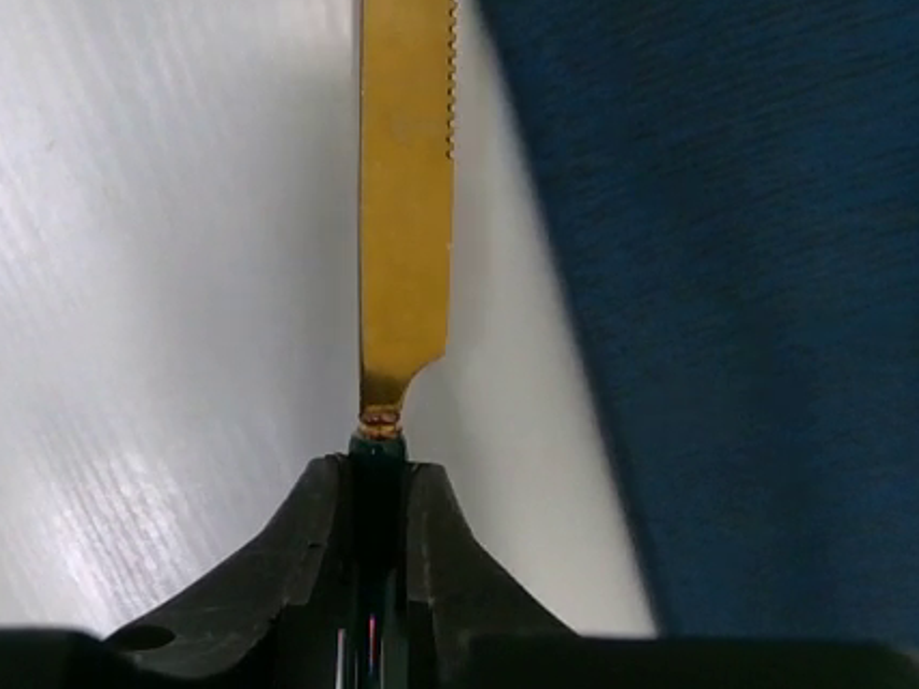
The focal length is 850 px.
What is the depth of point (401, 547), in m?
0.129
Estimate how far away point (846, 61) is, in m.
0.150
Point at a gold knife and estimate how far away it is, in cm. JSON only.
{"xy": [405, 143], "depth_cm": 12.6}
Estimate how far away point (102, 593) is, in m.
0.170
